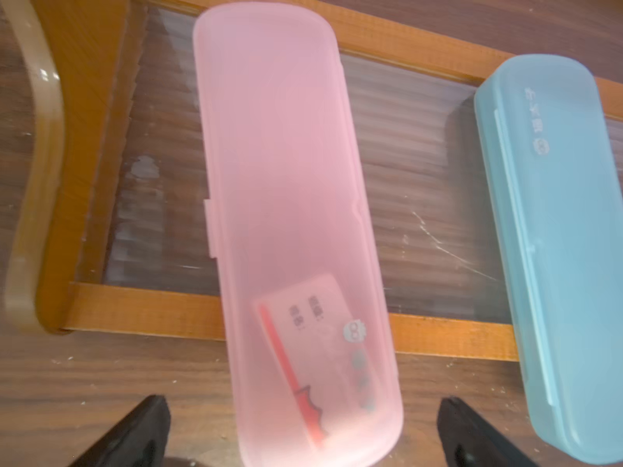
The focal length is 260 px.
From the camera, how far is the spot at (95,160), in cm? 13.2
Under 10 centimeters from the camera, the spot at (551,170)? No.
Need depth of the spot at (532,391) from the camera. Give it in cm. 14.0
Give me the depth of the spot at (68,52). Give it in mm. 115
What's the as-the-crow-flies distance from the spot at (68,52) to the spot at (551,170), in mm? 249
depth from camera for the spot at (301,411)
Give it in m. 0.108
